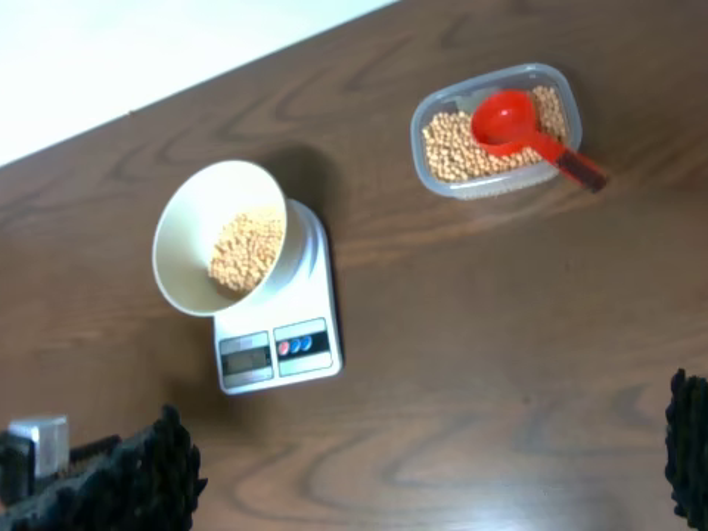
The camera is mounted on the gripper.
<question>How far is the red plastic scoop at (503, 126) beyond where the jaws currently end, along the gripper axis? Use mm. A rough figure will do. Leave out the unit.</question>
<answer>421</answer>
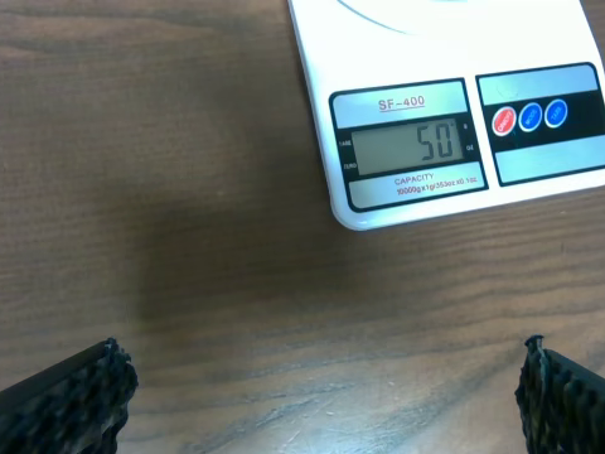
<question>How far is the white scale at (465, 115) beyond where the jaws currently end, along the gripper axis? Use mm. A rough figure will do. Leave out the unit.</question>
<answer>127</answer>
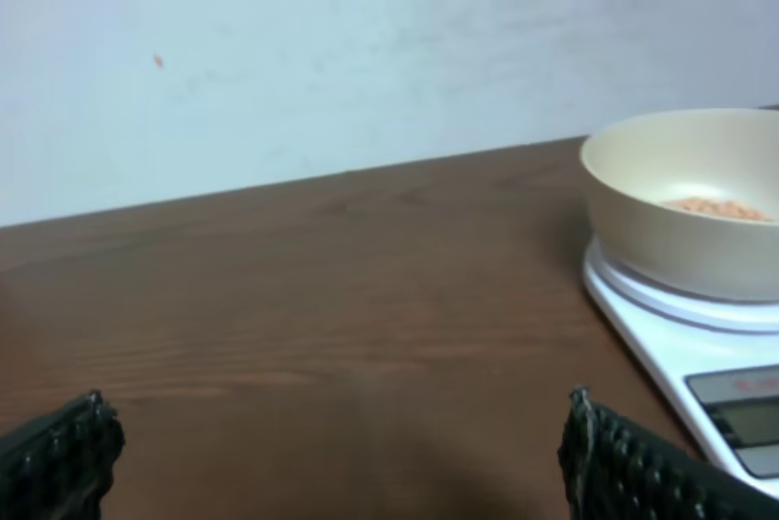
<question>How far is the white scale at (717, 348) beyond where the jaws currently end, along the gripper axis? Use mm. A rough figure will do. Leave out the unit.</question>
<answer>141</answer>
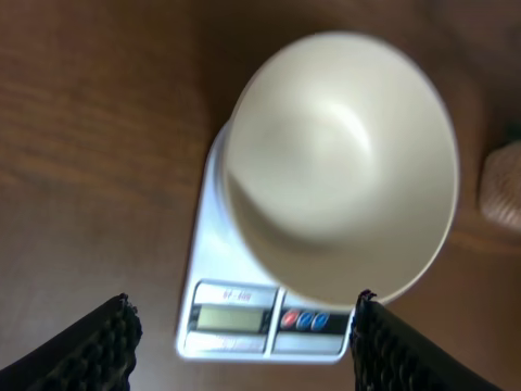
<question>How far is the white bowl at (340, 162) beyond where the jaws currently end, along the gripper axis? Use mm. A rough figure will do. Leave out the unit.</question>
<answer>195</answer>
